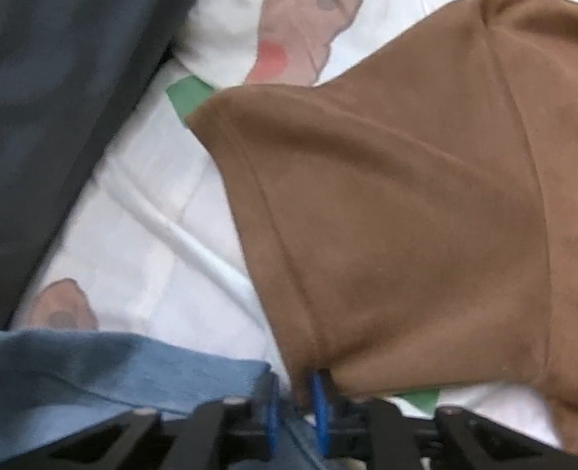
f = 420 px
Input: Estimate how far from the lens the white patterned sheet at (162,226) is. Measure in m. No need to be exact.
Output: The depth is 0.23 m.
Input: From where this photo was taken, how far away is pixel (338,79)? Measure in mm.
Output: Somewhere near 241 mm.
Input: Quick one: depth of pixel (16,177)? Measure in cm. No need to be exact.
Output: 22 cm, roughly.
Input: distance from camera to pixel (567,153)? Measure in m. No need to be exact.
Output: Depth: 0.18 m.
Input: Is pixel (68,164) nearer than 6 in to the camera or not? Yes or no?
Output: No.
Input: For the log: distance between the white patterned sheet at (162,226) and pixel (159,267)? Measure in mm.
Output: That's roughly 25 mm.
